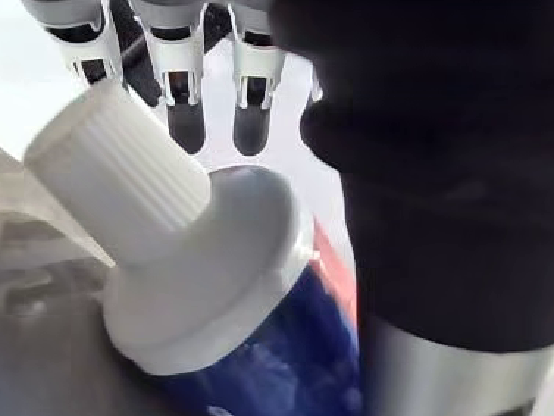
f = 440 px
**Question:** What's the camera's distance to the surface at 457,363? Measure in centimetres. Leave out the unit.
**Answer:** 6.5

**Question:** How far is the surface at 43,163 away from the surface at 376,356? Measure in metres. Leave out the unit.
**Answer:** 0.069

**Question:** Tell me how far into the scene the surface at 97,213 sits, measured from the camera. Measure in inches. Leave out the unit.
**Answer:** 3.2

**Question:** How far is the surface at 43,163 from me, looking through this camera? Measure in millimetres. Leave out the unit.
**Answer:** 81

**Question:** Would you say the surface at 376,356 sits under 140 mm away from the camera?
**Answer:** yes

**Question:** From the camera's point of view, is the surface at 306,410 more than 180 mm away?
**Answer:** no

